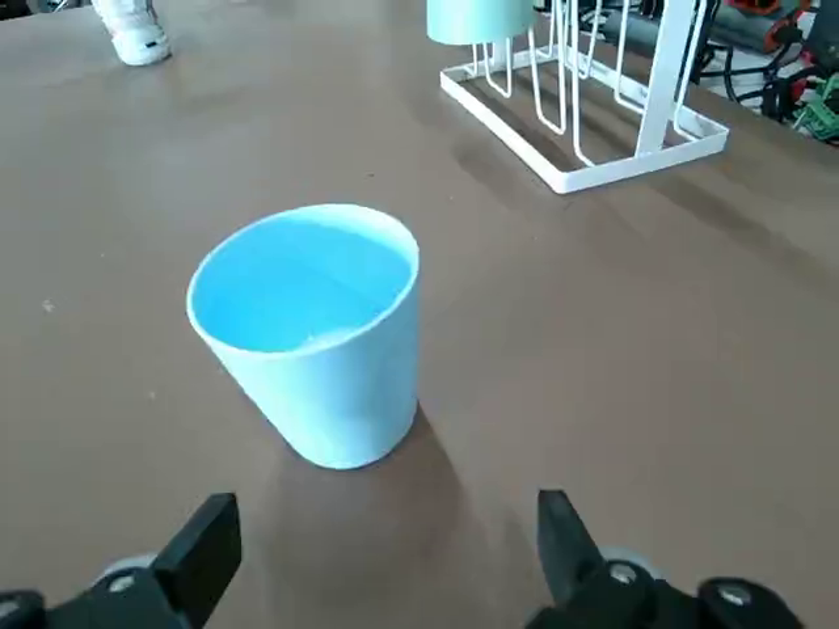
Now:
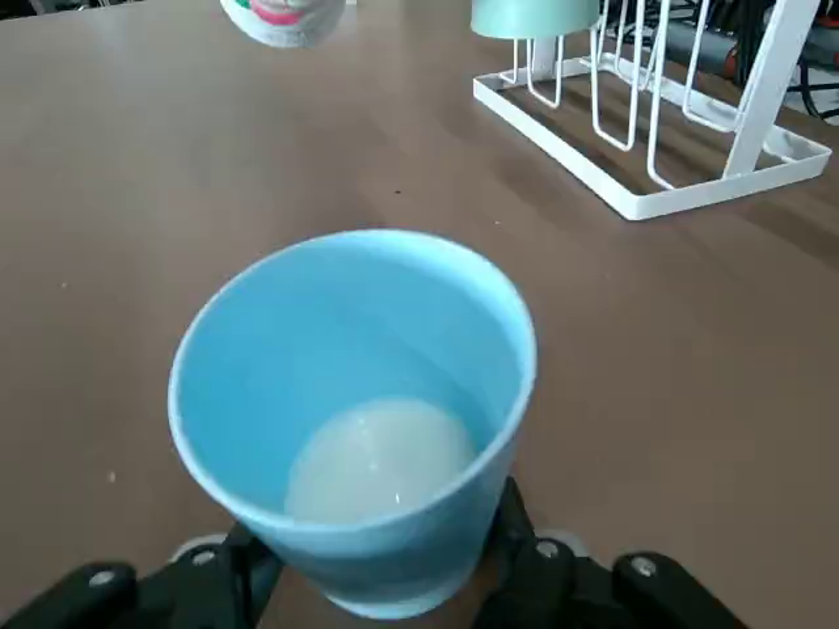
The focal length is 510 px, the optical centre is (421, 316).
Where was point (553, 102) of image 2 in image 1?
[506, 92]
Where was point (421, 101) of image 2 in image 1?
[393, 93]
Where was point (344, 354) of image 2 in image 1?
[315, 294]
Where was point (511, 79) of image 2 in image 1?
[473, 71]
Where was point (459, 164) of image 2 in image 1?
[423, 150]
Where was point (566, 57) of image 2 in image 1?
[525, 47]
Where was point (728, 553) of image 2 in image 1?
[592, 427]
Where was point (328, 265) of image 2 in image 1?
[300, 229]
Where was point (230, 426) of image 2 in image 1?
[236, 337]
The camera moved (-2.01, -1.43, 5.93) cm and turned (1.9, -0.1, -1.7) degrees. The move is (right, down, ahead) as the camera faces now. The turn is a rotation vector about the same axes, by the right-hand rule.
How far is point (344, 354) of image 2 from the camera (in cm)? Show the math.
Same point in image 1: (315, 294)
Lens distortion: small
Without the rotation = (315, 294) rotated by (-1.9, 0.1, 1.7) degrees = (316, 308)
Parallax in y = 308 - 354 = -46 px
Pixels from centre = 308 - 316 = -8 px
Depth = (focal length · move down - pixels from centre · move ahead) / parallax = (510 · (-1.43) - (-8) · 5.93) / (-46) = (-729.3 - (-47.44)) / (-46) = -681.86 / (-46) = 14.8 cm
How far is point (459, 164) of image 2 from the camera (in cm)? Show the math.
Same point in image 1: (423, 150)
Lens distortion: small
Without the rotation = (423, 150) rotated by (-1.9, 0.1, 1.7) degrees = (428, 169)
Parallax in x = 428 - 459 = -31 px
Pixels from centre = 428 - 421 = 7 px
Depth = (focal length · move right - pixels from centre · move ahead) / parallax = (510 · (-2.01) - 7 · 5.93) / (-31) = (-1025.1 - 41.51) / (-31) = -1066.61 / (-31) = 34.4 cm
